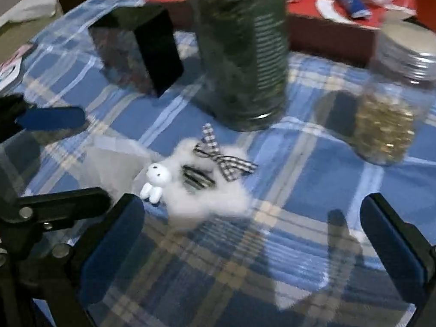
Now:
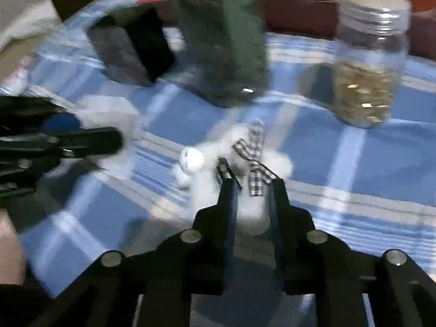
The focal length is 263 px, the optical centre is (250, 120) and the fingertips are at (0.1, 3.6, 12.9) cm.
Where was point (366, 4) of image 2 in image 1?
[403, 44]
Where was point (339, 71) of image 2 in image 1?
[362, 105]
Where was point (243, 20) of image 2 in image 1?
[269, 41]
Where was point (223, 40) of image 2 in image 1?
[245, 61]
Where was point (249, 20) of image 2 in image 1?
[276, 41]
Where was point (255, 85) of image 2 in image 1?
[273, 109]
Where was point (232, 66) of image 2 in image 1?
[252, 89]
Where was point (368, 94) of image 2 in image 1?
[390, 132]
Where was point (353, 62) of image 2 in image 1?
[379, 97]
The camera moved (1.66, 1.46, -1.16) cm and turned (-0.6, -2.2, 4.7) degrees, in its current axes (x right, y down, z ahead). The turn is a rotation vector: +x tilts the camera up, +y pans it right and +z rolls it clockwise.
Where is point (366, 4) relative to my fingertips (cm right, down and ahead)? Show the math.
In image 1: (403, 44)
Lens distortion: too large to triangulate
Estimated depth ≈ 11.1 cm
Right of the camera ≈ 5.7 cm
Down from the camera ≈ -5.7 cm
Offset = (right, down, depth) - fingertips = (5.7, -5.7, 11.1) - (0.1, 3.6, 12.9) = (5.6, -9.3, -1.8) cm
Between the fingers? no
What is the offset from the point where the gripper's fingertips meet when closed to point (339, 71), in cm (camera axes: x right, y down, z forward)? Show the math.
In image 1: (362, 105)
Lens distortion: too large to triangulate
Estimated depth ≈ 14.9 cm
Right of the camera ≈ 5.3 cm
Down from the camera ≈ -2.9 cm
Offset = (right, down, depth) - fingertips = (5.3, -2.9, 14.9) - (0.1, 3.6, 12.9) = (5.2, -6.5, 2.0) cm
Between the fingers? no
